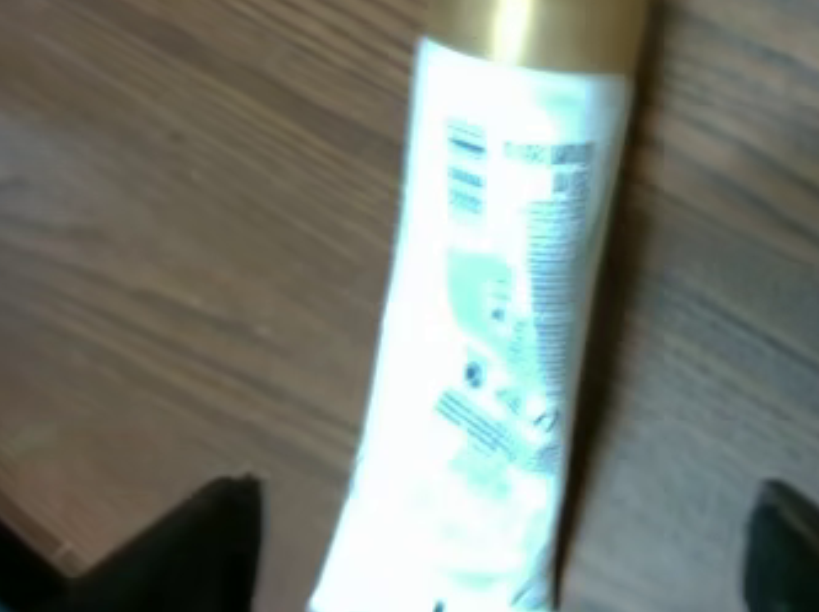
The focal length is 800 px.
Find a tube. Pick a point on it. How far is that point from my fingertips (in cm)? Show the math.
Where the fingertips would meet: at (498, 523), depth ≈ 9.5 cm
Tube: at (439, 566), depth ≈ 22.2 cm
Ahead = object depth − fingertip depth = 22.2 − 9.5 = 12.7 cm
Right of the fingertips ≈ -1.7 cm
Down from the fingertips ≈ 5.9 cm
Straight-line distance = √(ahead² + right² + down²) = √(12.7² + (-1.7)² + 5.9²) = 14.1 cm
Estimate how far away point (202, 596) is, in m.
0.079
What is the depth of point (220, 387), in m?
0.302
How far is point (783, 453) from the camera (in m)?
0.204
